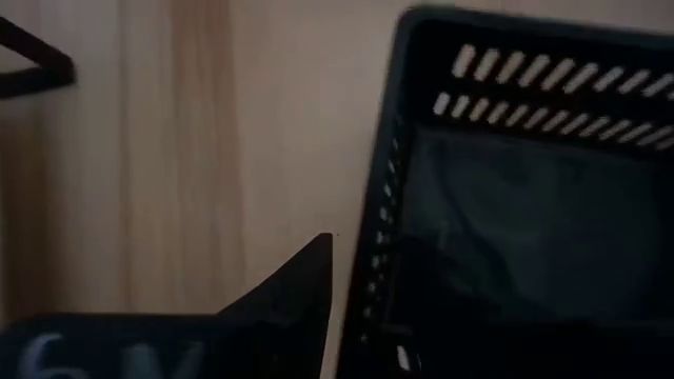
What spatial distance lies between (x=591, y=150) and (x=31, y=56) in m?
0.24

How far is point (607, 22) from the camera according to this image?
0.14 m

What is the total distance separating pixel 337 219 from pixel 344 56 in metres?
0.07

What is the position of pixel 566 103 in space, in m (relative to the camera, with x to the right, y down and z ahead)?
(0.077, -0.030, 0.115)

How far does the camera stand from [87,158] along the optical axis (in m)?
0.15

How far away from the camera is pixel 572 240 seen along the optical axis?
0.444 feet

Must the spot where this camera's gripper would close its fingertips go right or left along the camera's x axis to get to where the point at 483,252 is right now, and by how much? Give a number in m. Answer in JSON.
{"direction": "right", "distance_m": 0.048}

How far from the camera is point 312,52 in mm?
151

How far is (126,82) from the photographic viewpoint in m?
0.15

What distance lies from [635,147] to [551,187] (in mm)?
34

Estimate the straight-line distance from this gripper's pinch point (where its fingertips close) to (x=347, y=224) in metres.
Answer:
0.03

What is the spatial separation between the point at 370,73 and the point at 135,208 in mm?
118

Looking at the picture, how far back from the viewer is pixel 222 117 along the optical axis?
0.492ft

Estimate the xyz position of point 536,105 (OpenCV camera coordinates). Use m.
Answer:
(0.069, -0.030, 0.118)

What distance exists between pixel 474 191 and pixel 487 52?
5.9 cm

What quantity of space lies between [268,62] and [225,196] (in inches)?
2.45

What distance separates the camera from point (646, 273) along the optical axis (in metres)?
0.13

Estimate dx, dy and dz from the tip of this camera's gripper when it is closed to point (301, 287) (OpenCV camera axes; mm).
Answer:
(-18, 0, -42)

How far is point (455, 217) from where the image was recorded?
138mm

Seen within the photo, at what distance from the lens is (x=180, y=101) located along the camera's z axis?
5.98 inches

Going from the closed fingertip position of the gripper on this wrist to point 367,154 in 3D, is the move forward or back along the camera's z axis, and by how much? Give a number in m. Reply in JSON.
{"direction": "forward", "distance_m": 0.035}

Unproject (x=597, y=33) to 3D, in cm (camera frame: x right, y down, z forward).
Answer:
(6.7, -4.2, 8.8)
